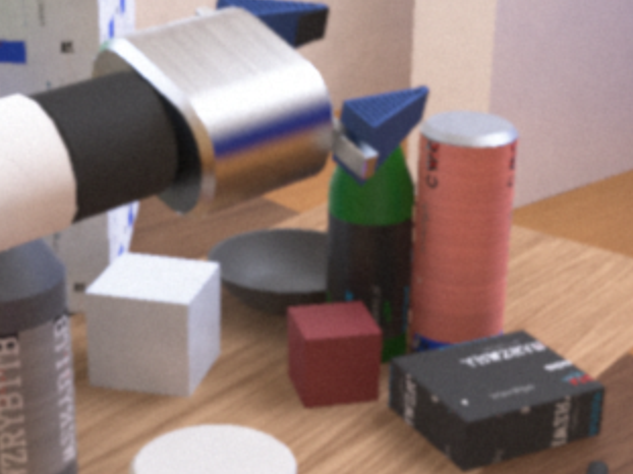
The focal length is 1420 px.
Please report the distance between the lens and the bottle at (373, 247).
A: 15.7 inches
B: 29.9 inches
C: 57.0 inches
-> B
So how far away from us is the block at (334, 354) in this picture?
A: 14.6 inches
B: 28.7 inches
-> B
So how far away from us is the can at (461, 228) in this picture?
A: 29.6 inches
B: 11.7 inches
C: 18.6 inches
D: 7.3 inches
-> A
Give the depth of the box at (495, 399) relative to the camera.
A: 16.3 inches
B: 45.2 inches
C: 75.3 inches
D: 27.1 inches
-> D
